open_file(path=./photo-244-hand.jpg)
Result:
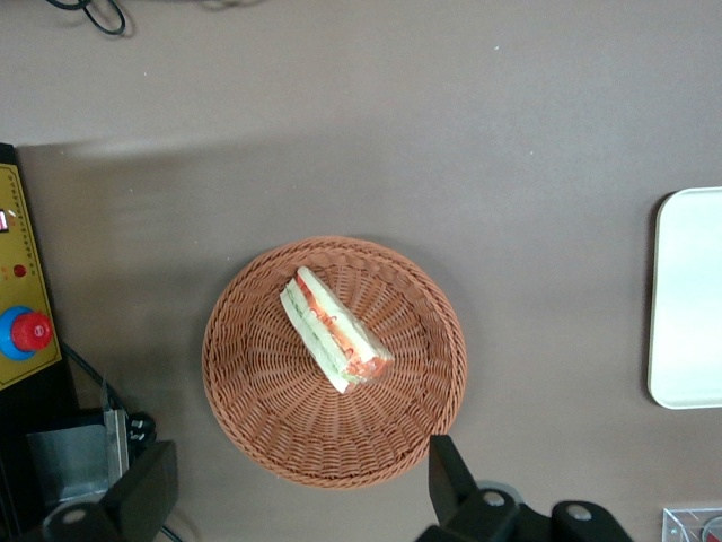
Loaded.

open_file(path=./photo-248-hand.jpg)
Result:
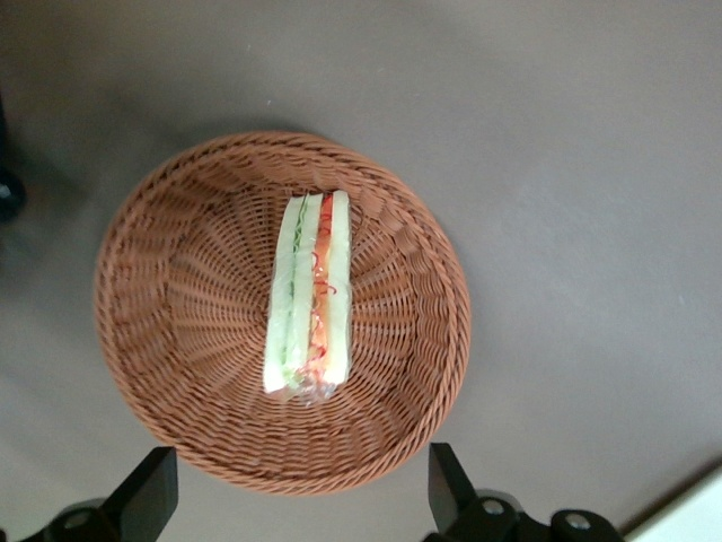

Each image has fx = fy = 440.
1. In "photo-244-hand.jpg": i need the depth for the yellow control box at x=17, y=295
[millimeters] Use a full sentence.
The yellow control box at x=17, y=295 is at a depth of 468 mm.
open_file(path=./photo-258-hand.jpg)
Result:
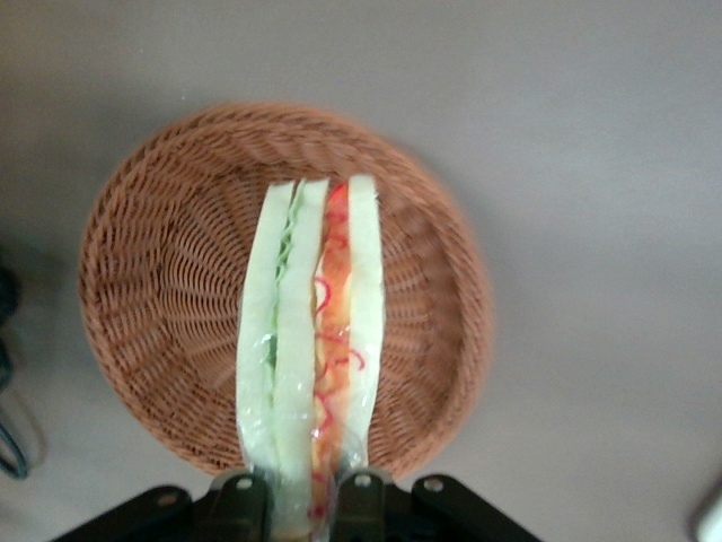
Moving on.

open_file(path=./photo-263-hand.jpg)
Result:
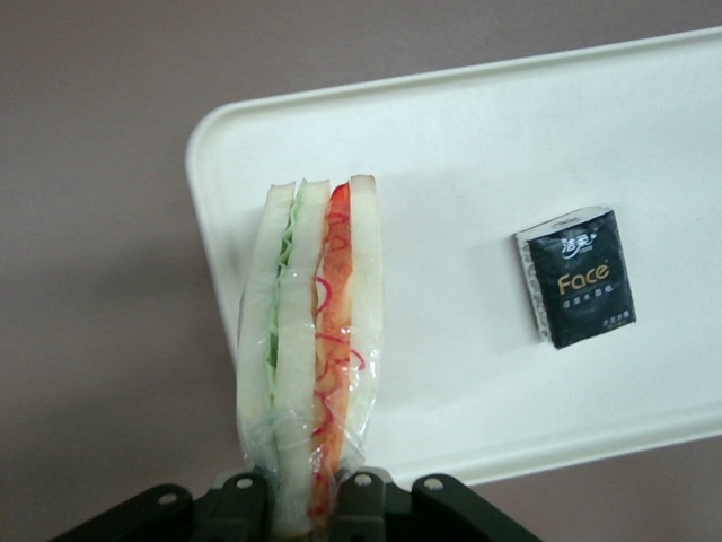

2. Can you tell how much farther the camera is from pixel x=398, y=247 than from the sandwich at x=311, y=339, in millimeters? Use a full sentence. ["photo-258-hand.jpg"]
From the camera, pixel x=398, y=247 is more distant than the sandwich at x=311, y=339 by 188 mm.
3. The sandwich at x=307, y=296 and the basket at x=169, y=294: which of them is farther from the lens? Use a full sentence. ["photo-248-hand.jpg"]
From the camera's viewpoint, the farther of the sandwich at x=307, y=296 and the basket at x=169, y=294 is the basket.
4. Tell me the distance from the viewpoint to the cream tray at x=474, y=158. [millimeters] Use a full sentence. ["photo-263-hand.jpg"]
The distance from the camera to the cream tray at x=474, y=158 is 270 mm.
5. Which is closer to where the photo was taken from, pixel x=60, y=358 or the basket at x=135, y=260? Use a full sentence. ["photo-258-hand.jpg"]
Measured from the camera, the closer of pixel x=60, y=358 and the basket at x=135, y=260 is the basket at x=135, y=260.
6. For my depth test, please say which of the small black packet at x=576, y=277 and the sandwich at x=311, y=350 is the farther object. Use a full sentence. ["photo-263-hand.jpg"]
Of the small black packet at x=576, y=277 and the sandwich at x=311, y=350, the camera is farther from the small black packet.
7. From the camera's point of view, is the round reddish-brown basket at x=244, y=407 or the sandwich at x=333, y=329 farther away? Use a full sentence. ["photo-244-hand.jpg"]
Seen from the camera, of the sandwich at x=333, y=329 and the round reddish-brown basket at x=244, y=407 the further one is the round reddish-brown basket.
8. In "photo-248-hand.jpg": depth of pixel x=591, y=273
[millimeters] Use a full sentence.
The z-distance from the camera to pixel x=591, y=273 is 356 mm.
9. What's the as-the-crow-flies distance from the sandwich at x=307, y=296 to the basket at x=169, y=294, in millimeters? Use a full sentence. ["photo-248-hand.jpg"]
A straight line from the sandwich at x=307, y=296 to the basket at x=169, y=294 would be 165 mm long.
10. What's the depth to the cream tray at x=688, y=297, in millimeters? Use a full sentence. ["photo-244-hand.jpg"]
The z-distance from the camera to the cream tray at x=688, y=297 is 515 mm.
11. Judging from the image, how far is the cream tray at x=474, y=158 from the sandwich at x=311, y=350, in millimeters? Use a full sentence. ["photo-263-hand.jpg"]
As the crow flies, the cream tray at x=474, y=158 to the sandwich at x=311, y=350 is 192 mm.
